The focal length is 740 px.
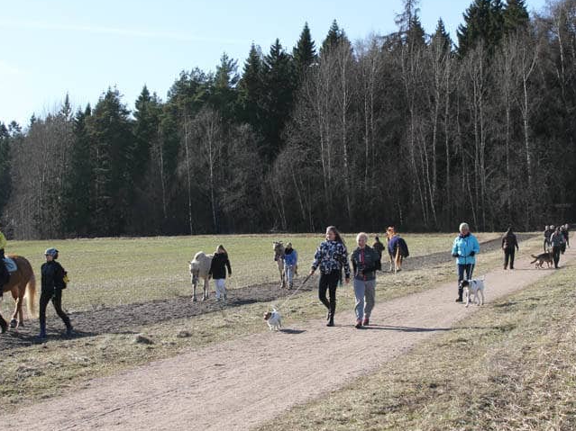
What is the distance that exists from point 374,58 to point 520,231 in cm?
2250

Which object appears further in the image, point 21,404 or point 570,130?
point 570,130

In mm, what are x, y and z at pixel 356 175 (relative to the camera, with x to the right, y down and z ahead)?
(6535, -3857, 69817)

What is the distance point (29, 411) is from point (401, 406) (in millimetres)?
4663

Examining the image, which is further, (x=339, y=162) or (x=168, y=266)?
(x=339, y=162)

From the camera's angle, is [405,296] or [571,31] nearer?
[405,296]

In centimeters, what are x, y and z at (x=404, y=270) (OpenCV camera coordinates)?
(494, 233, 3113)

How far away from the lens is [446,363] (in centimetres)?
1087

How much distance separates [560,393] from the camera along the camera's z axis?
8476mm

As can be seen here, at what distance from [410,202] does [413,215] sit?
141cm

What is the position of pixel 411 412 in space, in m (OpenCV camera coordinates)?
(1.36, 2.17, 8.11)

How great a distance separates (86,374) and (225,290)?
1243 centimetres

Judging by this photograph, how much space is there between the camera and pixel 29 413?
9.39 meters

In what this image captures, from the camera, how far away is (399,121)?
71677 mm

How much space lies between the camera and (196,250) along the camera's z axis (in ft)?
179

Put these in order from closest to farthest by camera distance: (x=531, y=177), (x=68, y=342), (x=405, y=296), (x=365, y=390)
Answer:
(x=365, y=390) → (x=68, y=342) → (x=405, y=296) → (x=531, y=177)

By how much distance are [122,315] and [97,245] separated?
168 feet

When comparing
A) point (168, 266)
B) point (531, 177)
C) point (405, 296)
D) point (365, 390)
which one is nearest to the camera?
point (365, 390)

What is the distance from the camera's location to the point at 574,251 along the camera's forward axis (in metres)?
39.0

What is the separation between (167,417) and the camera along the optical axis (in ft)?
29.0

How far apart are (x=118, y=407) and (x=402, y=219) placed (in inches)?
2435

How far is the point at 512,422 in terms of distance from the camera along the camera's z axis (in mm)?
7430

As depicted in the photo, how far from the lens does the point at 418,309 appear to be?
707 inches
